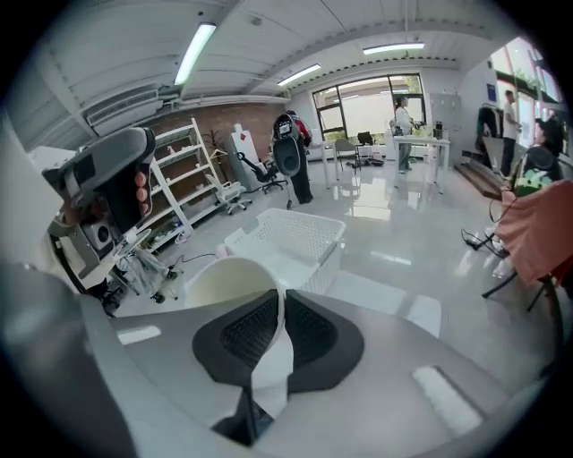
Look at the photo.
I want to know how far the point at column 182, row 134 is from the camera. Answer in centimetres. 207.9 centimetres
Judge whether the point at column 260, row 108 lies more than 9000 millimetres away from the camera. no
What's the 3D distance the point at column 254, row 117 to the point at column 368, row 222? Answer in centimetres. 440.6 centimetres
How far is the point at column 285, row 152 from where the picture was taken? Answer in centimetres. 153.7 centimetres
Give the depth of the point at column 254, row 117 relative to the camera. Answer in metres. 3.543 metres
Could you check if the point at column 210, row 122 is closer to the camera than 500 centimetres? yes
